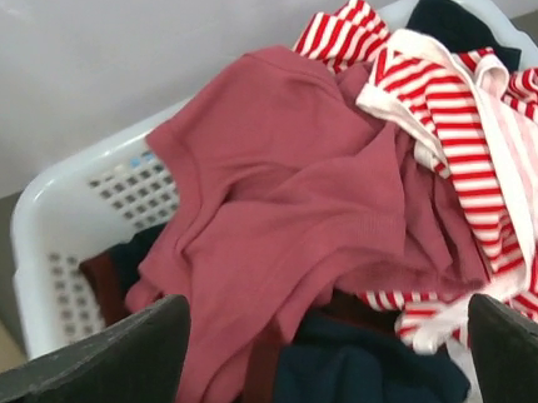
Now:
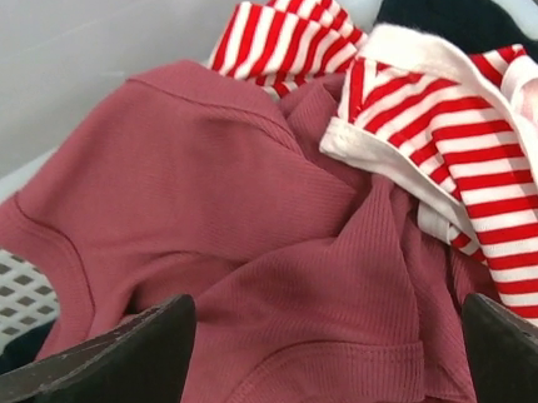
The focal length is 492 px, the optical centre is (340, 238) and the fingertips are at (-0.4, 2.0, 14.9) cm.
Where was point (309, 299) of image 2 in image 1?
[339, 189]
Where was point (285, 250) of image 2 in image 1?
[327, 161]
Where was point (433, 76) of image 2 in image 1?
[428, 61]
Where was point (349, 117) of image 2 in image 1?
[375, 82]
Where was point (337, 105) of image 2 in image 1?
[368, 76]
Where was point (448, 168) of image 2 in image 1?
[432, 117]
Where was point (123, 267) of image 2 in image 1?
[225, 173]
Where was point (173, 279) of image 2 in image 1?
[255, 183]
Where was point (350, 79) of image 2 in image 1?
[378, 60]
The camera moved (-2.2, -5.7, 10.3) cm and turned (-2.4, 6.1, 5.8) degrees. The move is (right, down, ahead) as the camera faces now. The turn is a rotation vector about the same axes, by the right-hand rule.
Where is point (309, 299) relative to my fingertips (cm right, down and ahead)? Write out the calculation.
In image 1: (339, 189)
Lens distortion: small
With the camera's turn undone = (339, 189) rotated by (2.4, -6.1, -5.8) degrees = (280, 171)
Disparity in y = 171 - 299 = -128 px
Pixels from centre = 171 - 238 = -67 px
Depth = (focal length * move down - pixels from centre * move ahead) / disparity = (492 * (-5.7) - (-67) * 10.3) / (-128) = (-2804.4 - (-690.1)) / (-128) = -2114.3 / (-128) = 16.5 cm
Right of the camera = (x - centre x) * depth / focal length = (309 - 340) * 16.5 / 492 = -1.0 cm
Down from the camera = (y - centre y) * depth / focal length = (299 - 238) * 16.5 / 492 = 2.0 cm
Offset = (right, down, depth) - fingertips = (-1.0, 2.0, 16.5) - (-0.4, 2.0, 14.9) = (-0.6, 0.0, 1.6) cm
Between the fingers? maybe
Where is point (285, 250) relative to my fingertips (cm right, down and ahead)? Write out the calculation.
In image 1: (327, 161)
Lens distortion: small
With the camera's turn undone = (327, 161) rotated by (2.4, -6.1, -5.8) degrees = (265, 143)
Disparity in y = 143 - 250 = -107 px
Pixels from centre = 143 - 238 = -95 px
Depth = (focal length * move down - pixels from centre * move ahead) / disparity = (492 * (-5.7) - (-95) * 10.3) / (-107) = (-2804.4 - (-978.5)) / (-107) = -1825.9 / (-107) = 17.1 cm
Right of the camera = (x - centre x) * depth / focal length = (285 - 340) * 17.1 / 492 = -1.9 cm
Down from the camera = (y - centre y) * depth / focal length = (250 - 238) * 17.1 / 492 = 0.4 cm
Offset = (right, down, depth) - fingertips = (-1.9, 0.4, 17.1) - (-0.4, 2.0, 14.9) = (-1.5, -1.6, 2.2) cm
Between the fingers? no
